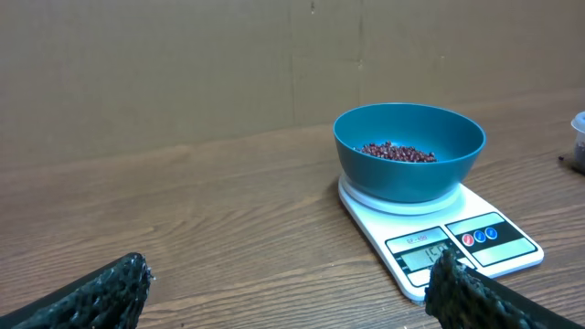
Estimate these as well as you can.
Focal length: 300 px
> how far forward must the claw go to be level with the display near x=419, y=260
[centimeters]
14.5 centimeters
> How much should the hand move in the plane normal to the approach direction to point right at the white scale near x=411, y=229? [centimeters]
12.5 centimeters right; 12.7 centimeters down
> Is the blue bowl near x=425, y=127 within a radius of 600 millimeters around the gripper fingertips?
yep
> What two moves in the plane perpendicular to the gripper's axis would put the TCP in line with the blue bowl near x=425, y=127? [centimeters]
17.9 centimeters right; 5.8 centimeters down
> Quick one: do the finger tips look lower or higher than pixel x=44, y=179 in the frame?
lower
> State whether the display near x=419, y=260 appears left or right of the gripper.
right
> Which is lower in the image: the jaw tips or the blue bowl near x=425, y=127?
the jaw tips
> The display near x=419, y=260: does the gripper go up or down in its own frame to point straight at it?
down
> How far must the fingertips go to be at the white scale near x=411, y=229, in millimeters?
254 millimeters
